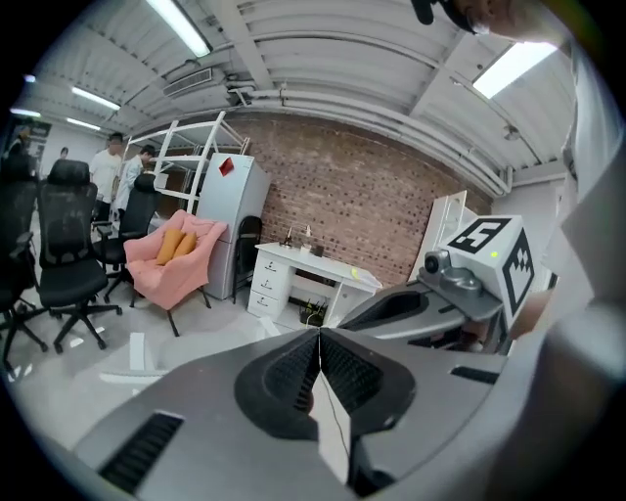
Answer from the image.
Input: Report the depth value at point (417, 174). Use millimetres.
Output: 1588 millimetres
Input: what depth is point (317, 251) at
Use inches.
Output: 67.2 inches
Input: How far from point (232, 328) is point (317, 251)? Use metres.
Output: 1.180 metres
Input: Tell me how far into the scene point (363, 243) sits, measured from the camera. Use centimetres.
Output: 178.5 centimetres
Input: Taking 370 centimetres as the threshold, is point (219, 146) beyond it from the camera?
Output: No
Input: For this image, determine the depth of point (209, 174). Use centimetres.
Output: 121.8 centimetres
